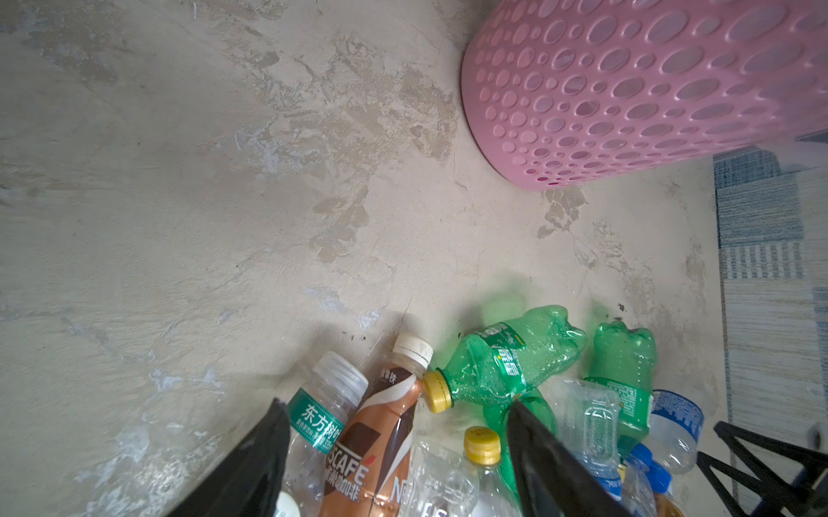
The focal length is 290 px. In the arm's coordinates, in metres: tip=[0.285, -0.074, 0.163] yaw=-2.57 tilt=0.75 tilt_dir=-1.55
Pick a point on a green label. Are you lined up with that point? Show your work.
Green label: at (315, 422)
Going straight down, the gripper lands at: (310, 349)
Error right in the picture ≈ -0.002 m
Error up in the picture ≈ -0.037 m
Picture right, in the arm's axes = (cos(yaw), sin(yaw)) = (cos(-2.57), sin(-2.57)) = (-0.841, -0.541)
Picture up, in the arm's axes = (-sin(yaw), cos(yaw)) = (0.541, -0.841)
Move = error right * picture right + error up * picture up = -0.002 * (-0.841, -0.541) + (-0.037) * (0.541, -0.841) = (-0.018, 0.032) m
Goal = tip + move = (0.285, -0.074) + (-0.018, 0.032) = (0.267, -0.042) m
Distance to move = sqrt((-0.018)^2 + 0.032^2) = 0.037 m
Lined up (within 0.02 m)? 0.037 >= 0.02, so no
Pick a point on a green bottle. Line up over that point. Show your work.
Green bottle: at (625, 359)
Going straight down, the gripper lands at: (310, 349)
Error right in the picture ≈ 0.346 m
Error up in the picture ≈ -0.030 m
Picture right, in the arm's axes = (cos(yaw), sin(yaw)) = (cos(-2.57), sin(-2.57)) = (-0.841, -0.541)
Picture up, in the arm's axes = (-sin(yaw), cos(yaw)) = (0.541, -0.841)
Move = error right * picture right + error up * picture up = 0.346 * (-0.841, -0.541) + (-0.030) * (0.541, -0.841) = (-0.307, -0.162) m
Goal = tip + move = (0.285, -0.074) + (-0.307, -0.162) = (-0.022, -0.236) m
Distance to move = sqrt((-0.307)^2 + (-0.162)^2) = 0.347 m
Lined up before the move (within 0.02 m)? 0.347 >= 0.02, so no
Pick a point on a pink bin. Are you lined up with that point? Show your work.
Pink bin: at (605, 87)
Going straight down, the gripper lands at: (310, 349)
Error right in the picture ≈ 0.179 m
Error up in the picture ≈ 0.180 m
Picture right, in the arm's axes = (cos(yaw), sin(yaw)) = (cos(-2.57), sin(-2.57)) = (-0.841, -0.541)
Picture up, in the arm's axes = (-sin(yaw), cos(yaw)) = (0.541, -0.841)
Move = error right * picture right + error up * picture up = 0.179 * (-0.841, -0.541) + 0.180 * (0.541, -0.841) = (-0.053, -0.248) m
Goal = tip + move = (0.285, -0.074) + (-0.053, -0.248) = (0.232, -0.322) m
Distance to move = sqrt((-0.053)^2 + (-0.248)^2) = 0.254 m
Lined up (within 0.02 m)? 0.254 >= 0.02, so no
